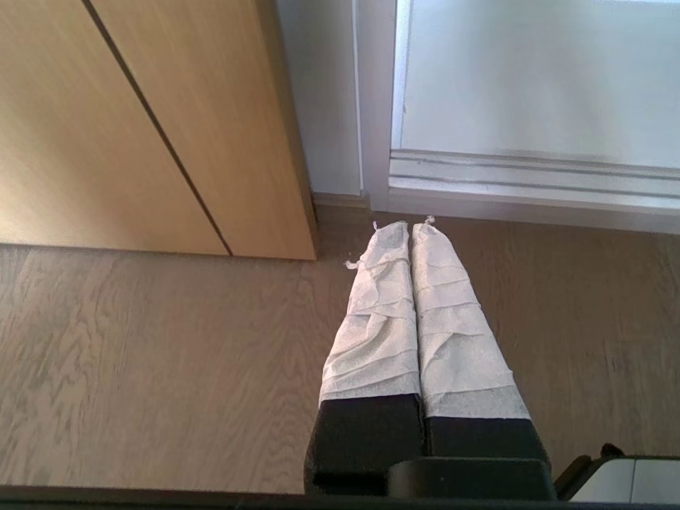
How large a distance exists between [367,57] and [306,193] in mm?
213

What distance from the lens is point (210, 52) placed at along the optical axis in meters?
0.458

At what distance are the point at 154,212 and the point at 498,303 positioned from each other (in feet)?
1.961

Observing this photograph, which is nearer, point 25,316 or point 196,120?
point 196,120

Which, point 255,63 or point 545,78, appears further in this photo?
point 545,78

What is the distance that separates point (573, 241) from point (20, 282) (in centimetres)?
104.3

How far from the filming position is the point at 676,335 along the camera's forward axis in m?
0.755

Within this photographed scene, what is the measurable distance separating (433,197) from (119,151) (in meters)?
0.527

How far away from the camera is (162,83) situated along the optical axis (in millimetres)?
500

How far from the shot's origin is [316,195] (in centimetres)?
85.7

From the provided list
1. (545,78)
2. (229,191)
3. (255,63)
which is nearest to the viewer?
(255,63)

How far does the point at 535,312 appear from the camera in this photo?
792mm

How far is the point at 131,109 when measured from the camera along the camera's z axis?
1.771ft

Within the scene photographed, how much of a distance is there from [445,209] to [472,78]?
0.311m

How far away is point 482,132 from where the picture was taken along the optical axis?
0.898 metres

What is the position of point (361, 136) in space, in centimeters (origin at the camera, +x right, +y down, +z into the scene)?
(3.5, -18.7, 72.9)

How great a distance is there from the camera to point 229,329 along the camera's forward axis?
0.811 meters

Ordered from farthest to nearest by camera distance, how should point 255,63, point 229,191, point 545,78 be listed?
1. point 545,78
2. point 229,191
3. point 255,63

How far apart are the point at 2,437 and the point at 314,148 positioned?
2.206ft

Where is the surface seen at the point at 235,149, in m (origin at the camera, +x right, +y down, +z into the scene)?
(-0.130, -0.132, 0.587)

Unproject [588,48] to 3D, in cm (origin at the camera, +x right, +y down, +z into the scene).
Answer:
(55.0, -45.7, 99.3)

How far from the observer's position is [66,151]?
2.036 feet
